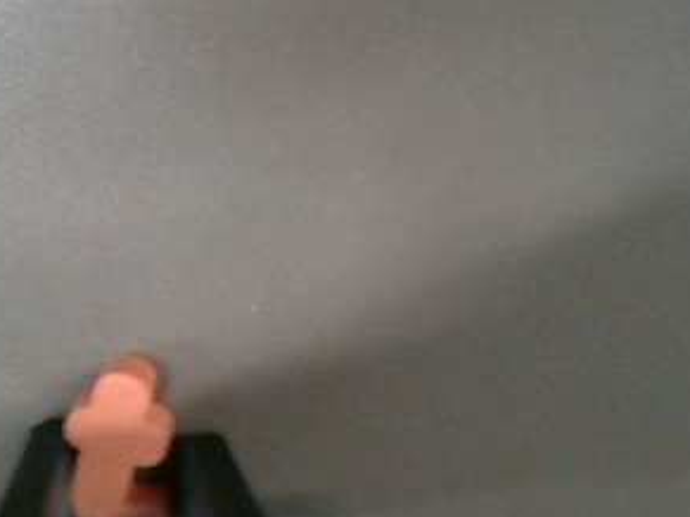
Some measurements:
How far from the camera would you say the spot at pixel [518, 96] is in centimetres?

14 cm

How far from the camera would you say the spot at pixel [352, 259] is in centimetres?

15 cm

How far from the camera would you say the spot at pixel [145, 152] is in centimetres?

14 cm

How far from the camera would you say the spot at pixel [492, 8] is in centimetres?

14 cm

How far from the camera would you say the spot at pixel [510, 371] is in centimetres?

16 cm

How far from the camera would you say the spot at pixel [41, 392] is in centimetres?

15 cm

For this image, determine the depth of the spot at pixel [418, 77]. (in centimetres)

14 cm

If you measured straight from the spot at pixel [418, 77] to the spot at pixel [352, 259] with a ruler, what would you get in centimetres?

3 cm

